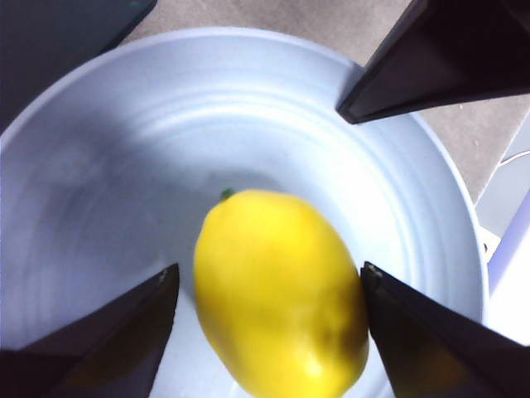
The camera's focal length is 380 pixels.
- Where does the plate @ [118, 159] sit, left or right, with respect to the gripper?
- Pretty sure it's left.
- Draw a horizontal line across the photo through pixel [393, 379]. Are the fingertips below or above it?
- In the photo, the fingertips are above pixel [393, 379].
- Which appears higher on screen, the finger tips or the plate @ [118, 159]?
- In the frame, the plate @ [118, 159] appears higher than the finger tips.
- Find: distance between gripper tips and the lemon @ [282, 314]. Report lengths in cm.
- It's 2.3 centimeters.
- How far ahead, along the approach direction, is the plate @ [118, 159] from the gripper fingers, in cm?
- Estimated 6.0 centimeters.
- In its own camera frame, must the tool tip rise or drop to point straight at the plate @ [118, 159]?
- Up, in the camera frame.
